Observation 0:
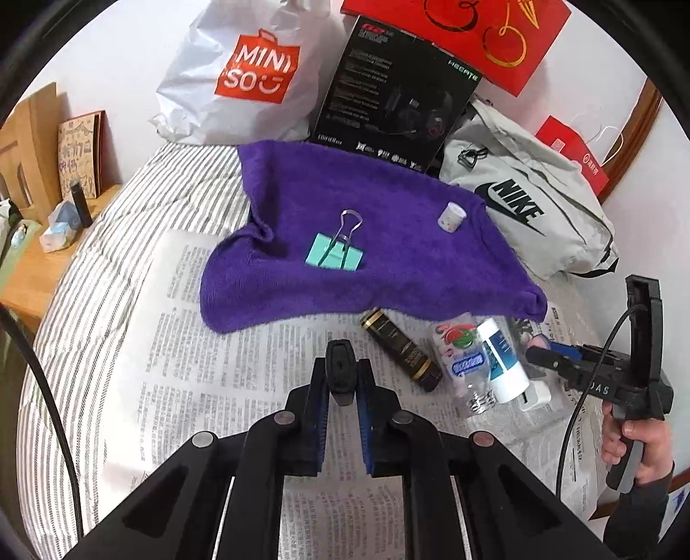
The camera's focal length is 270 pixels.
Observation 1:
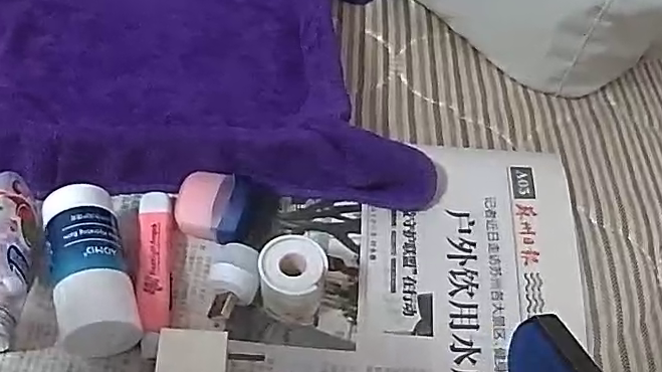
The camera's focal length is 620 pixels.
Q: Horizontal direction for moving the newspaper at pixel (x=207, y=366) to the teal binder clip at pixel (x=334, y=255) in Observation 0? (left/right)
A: Right
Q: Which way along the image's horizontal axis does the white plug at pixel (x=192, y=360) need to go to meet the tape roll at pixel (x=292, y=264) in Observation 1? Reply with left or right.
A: Right
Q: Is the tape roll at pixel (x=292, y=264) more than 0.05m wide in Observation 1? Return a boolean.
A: False
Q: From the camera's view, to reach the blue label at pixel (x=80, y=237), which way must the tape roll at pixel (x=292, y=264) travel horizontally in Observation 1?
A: Left
